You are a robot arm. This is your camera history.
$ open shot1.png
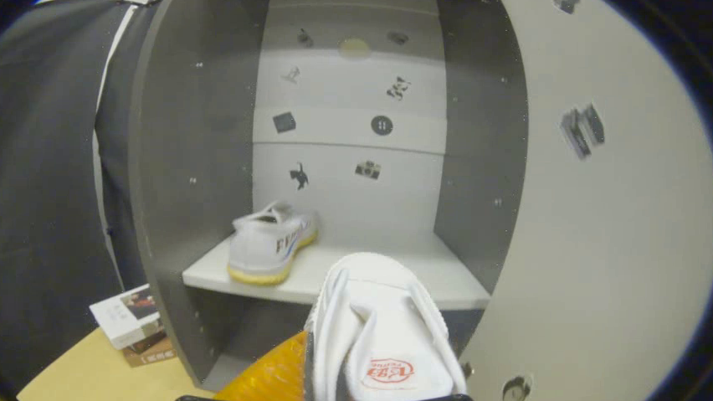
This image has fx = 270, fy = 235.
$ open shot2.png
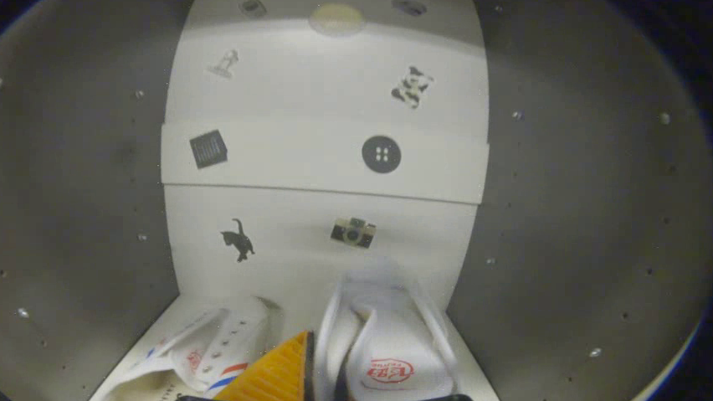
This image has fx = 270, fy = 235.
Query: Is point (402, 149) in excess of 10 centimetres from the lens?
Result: Yes.
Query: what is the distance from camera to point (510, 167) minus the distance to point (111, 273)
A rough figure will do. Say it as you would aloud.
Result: Eight centimetres.
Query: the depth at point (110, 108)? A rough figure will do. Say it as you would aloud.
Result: Fourteen centimetres.
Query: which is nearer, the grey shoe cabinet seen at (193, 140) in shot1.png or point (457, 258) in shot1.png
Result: The grey shoe cabinet seen at (193, 140) in shot1.png.
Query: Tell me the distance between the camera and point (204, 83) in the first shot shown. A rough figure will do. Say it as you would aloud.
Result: Twenty-eight centimetres.
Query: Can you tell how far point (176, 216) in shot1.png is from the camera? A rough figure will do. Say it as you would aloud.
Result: Twenty-five centimetres.
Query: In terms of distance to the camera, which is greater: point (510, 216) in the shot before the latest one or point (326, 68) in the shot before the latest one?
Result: Point (326, 68) in the shot before the latest one.
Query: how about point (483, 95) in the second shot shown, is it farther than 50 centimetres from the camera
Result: No.
